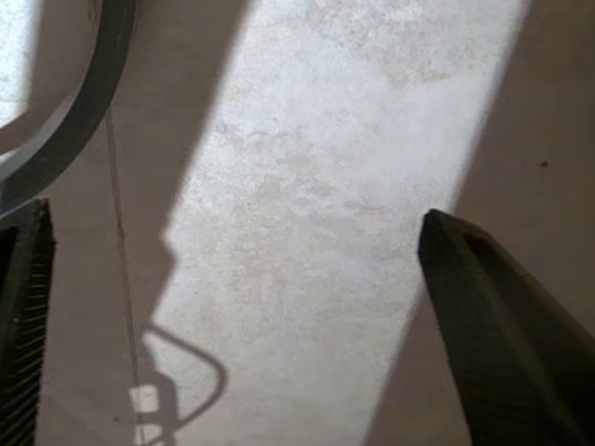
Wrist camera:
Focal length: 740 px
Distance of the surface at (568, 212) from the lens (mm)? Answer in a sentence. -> The surface at (568, 212) lies at roughly 418 mm from the camera.
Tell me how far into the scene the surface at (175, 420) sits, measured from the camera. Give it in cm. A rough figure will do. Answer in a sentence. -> From the viewpoint of this photo, the surface at (175, 420) is 53 cm away.
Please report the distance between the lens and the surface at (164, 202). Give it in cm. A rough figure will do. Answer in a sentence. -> The camera is separated from the surface at (164, 202) by 37 cm.
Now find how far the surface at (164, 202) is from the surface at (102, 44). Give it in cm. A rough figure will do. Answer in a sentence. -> The surface at (102, 44) and the surface at (164, 202) sit about 10 cm from each other.
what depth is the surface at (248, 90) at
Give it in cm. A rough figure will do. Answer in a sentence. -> The surface at (248, 90) appears at a camera distance of 33 cm.
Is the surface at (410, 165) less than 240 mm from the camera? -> No.
